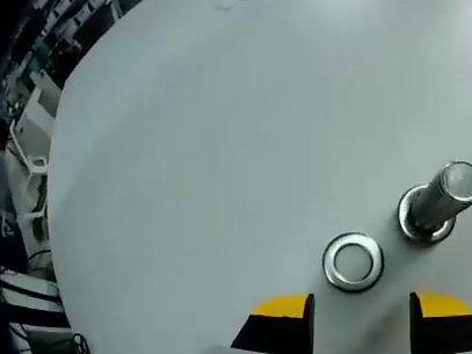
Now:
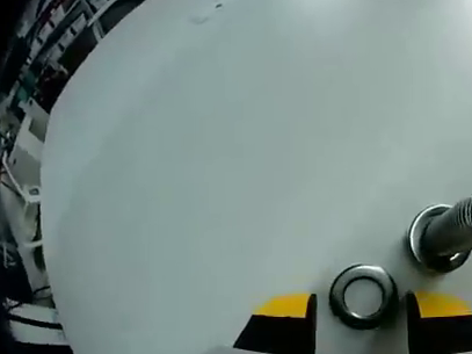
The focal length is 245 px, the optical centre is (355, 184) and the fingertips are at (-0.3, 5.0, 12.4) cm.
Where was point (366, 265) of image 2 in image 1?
[356, 233]
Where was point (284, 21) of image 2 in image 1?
[302, 17]
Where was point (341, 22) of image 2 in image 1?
[356, 22]
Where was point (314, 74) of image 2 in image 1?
[326, 67]
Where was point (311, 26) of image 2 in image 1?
[327, 23]
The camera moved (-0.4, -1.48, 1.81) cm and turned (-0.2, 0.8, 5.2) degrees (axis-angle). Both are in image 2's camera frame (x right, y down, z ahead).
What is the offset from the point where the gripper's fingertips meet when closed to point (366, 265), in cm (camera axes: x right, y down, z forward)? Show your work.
In image 1: (356, 233)
Lens distortion: too large to triangulate
Estimated depth ≈ 12.9 cm
Right of the camera = (x - centre x) × depth / focal length = (366 - 355) × 12.9 / 245 = 0.6 cm
Down from the camera = (y - centre y) × depth / focal length = (265 - 184) × 12.9 / 245 = 4.3 cm
From the fingertips = (right, down, depth) - fingertips = (0.6, 4.3, 12.9) - (-0.3, 5.0, 12.4) = (0.9, -0.7, 0.5) cm
If I closed now, would that point be between the fingertips? yes
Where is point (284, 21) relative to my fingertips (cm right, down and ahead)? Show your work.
In image 1: (302, 17)
Lens distortion: too large to triangulate
Estimated depth ≈ 20.7 cm
Right of the camera ≈ -7.4 cm
Down from the camera ≈ -17.0 cm
From the fingertips = (right, down, depth) - fingertips = (-7.4, -17.0, 20.7) - (-0.3, 5.0, 12.4) = (-7.1, -22.0, 8.3) cm
If I closed now, would that point be between the fingertips? no
